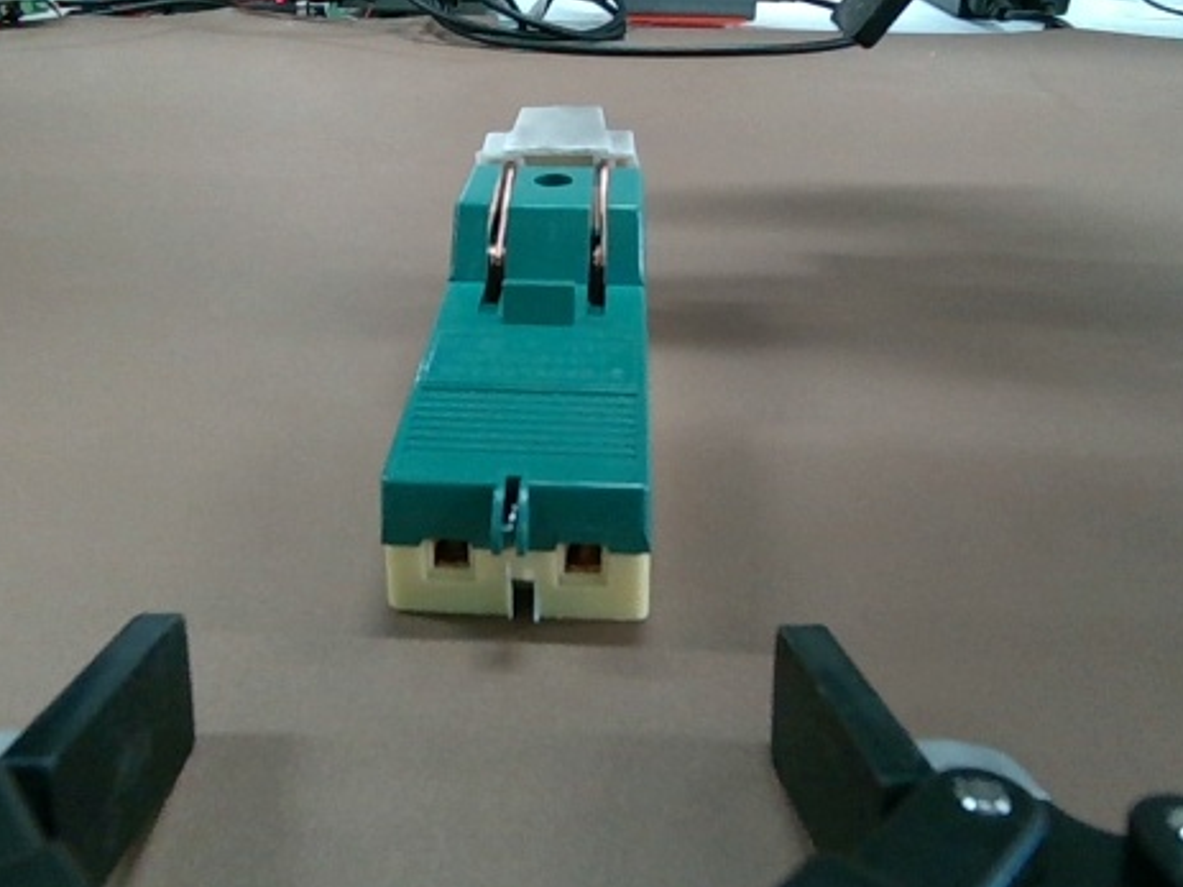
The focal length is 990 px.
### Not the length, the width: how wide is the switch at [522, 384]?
43 mm.

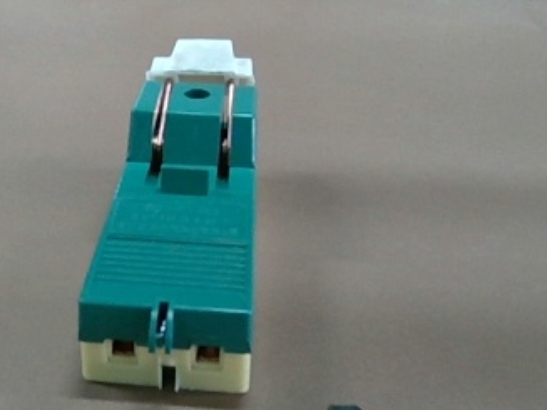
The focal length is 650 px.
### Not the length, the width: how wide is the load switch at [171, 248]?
43 mm.

